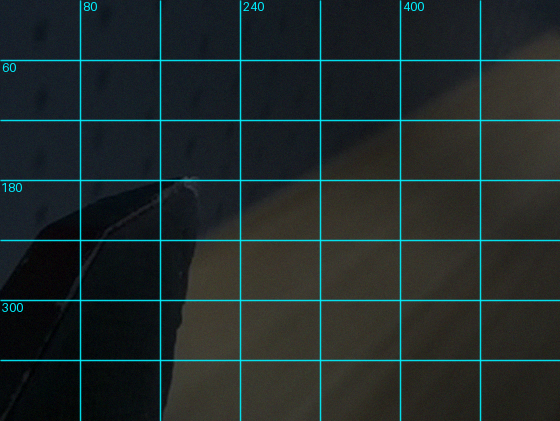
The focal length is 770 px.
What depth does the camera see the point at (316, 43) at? 0.365 m
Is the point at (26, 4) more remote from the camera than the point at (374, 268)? no
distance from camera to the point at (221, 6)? 0.300 m
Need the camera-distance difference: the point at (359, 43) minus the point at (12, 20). 0.160 m
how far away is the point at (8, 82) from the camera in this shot 0.248 m
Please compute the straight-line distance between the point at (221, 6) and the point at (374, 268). 0.149 m
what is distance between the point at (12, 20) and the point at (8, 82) 0.021 m
